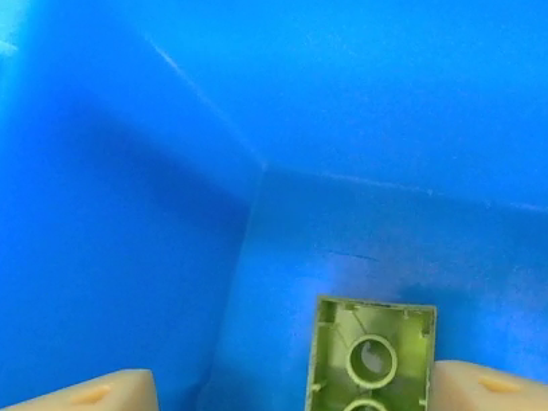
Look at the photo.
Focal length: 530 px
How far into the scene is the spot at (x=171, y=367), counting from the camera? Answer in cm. 14.7 centimeters.
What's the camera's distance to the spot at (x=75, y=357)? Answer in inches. 4.2 inches.
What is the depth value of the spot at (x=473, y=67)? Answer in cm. 9.2 centimeters.
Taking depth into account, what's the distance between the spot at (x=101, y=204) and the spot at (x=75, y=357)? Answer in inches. 1.2 inches.
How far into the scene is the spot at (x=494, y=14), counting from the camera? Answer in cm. 7.7 centimeters.
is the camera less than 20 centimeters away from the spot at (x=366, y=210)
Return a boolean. True
